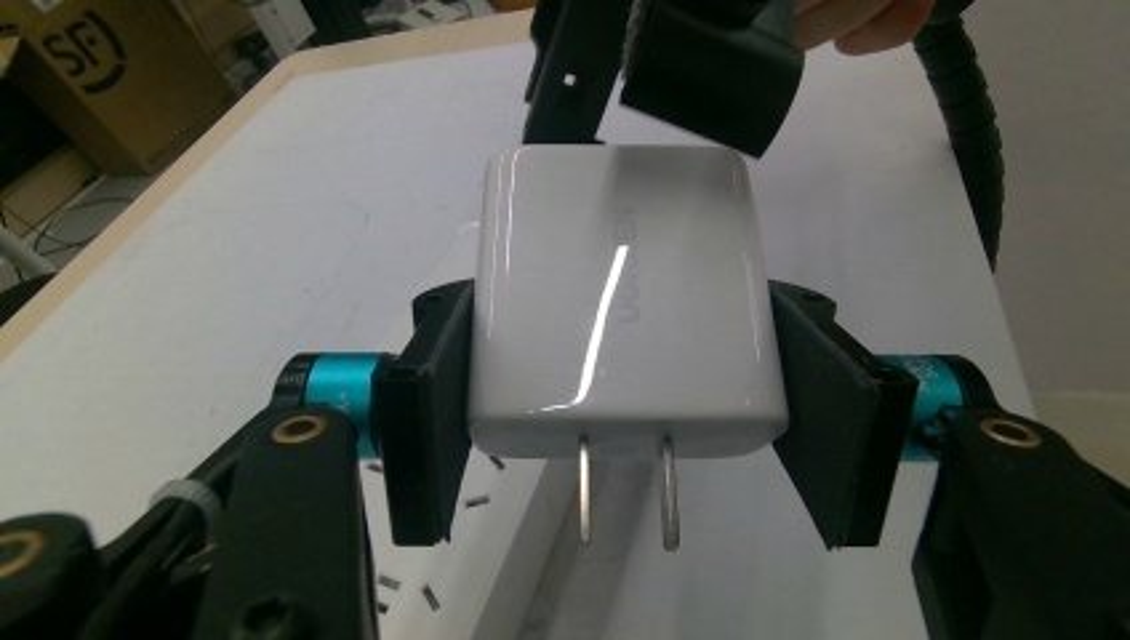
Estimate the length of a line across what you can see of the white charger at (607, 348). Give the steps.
True size ≈ 4.2 cm
Edges: (473, 348), (776, 348)
Size in pixels = 776 - 473 = 303 px
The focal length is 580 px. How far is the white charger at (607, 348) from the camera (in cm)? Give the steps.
Distance = focal length × true size / size in pixels = 580 × 4.2 / 303 = 8.0 cm
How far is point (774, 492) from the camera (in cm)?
18.3
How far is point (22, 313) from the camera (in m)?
0.375
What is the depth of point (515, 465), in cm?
17.8
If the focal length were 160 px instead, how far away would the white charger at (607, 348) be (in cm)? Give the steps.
Distance = focal length × true size / size in pixels = 160 × 4.2 / 303 = 2.2 cm
